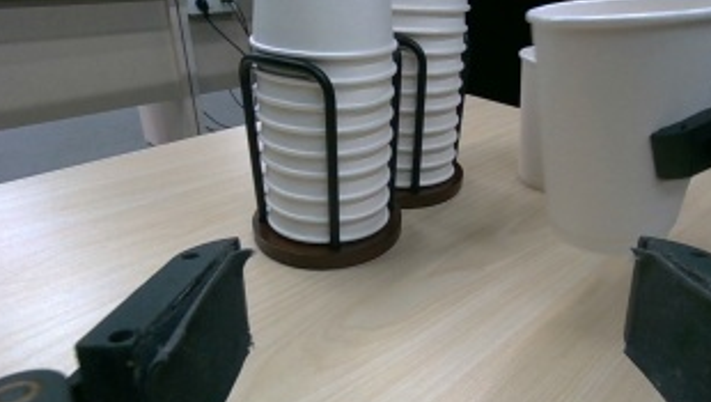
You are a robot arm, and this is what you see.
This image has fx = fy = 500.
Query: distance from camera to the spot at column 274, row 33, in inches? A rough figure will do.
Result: 10
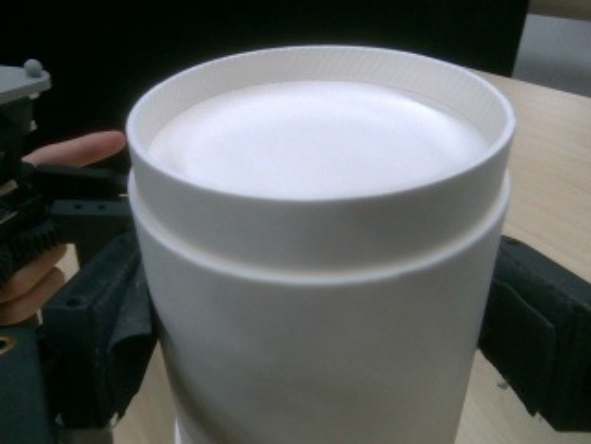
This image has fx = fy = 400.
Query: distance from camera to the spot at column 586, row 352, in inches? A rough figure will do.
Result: 3
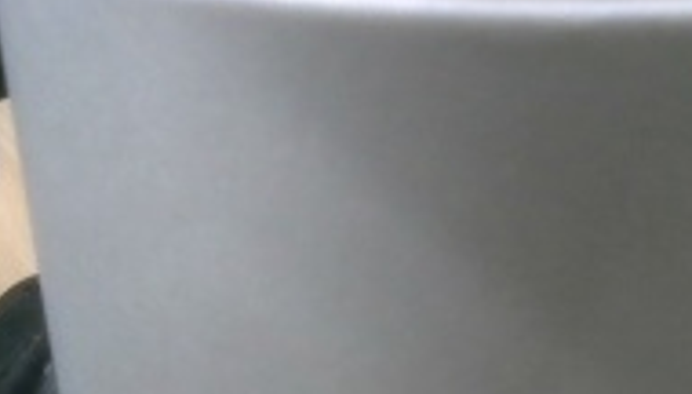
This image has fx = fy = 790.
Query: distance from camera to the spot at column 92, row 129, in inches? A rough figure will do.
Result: 2
